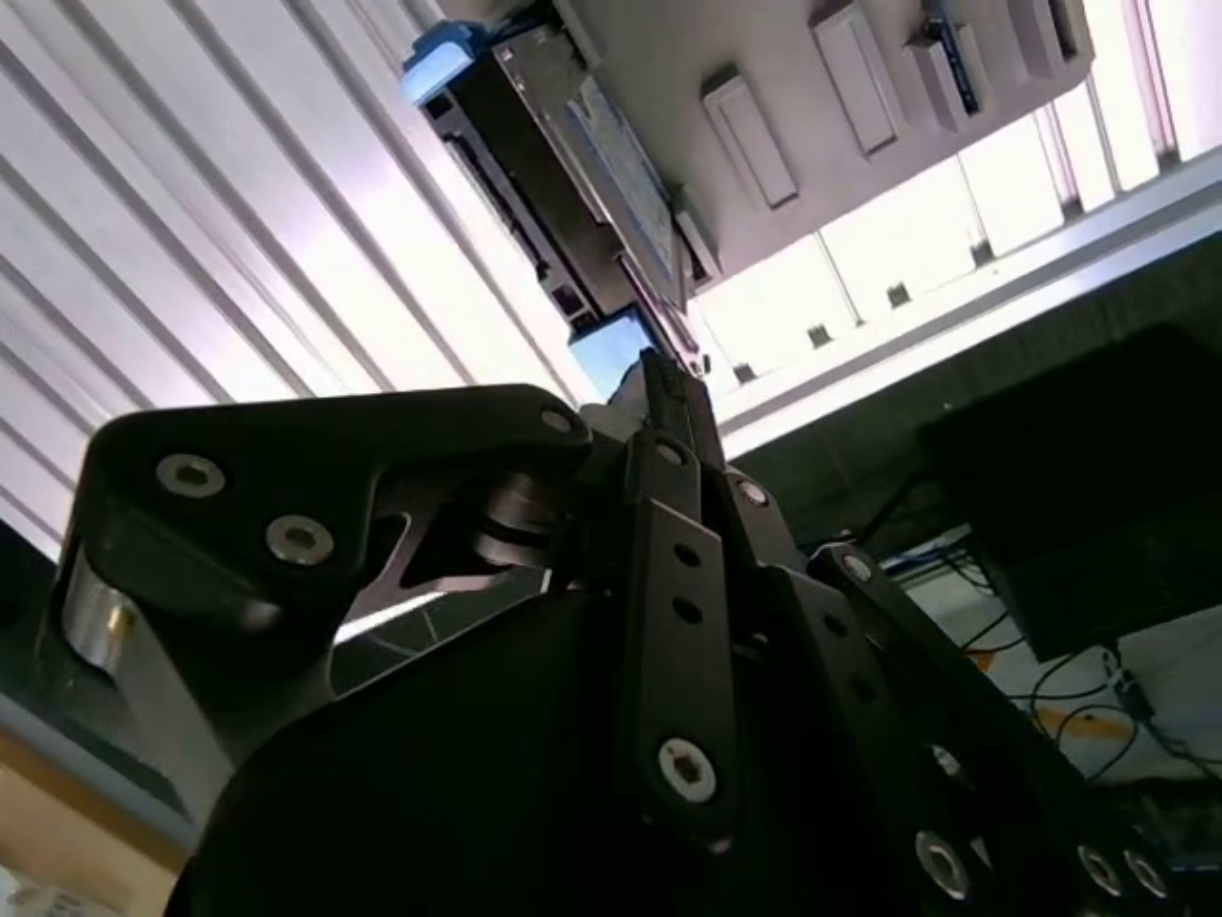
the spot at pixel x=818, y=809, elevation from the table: 293 mm
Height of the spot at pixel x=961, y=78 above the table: 33 mm
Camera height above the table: 340 mm
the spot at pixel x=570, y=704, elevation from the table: 288 mm
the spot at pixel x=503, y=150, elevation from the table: 154 mm
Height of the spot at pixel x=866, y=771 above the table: 293 mm
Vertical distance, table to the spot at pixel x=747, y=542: 249 mm
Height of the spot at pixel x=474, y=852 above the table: 306 mm
